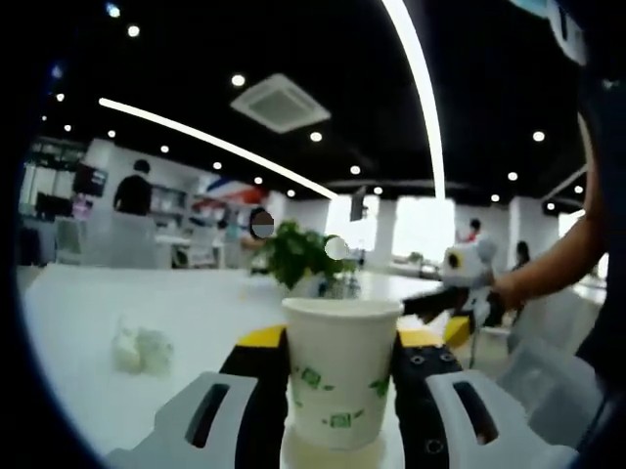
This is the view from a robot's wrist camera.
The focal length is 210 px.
With pixel (231, 76) set to zero depth, pixel (166, 148) sits at 161 cm.
A straight line from pixel (271, 197) to pixel (453, 181) would be 545 cm long.
From the lens, pixel (183, 255) is about 221 cm away.
Of the pair pixel (271, 197) and pixel (477, 189), the one farther out is pixel (271, 197).
The 3D distance between pixel (477, 189) and pixel (183, 255) comes to 614 cm.
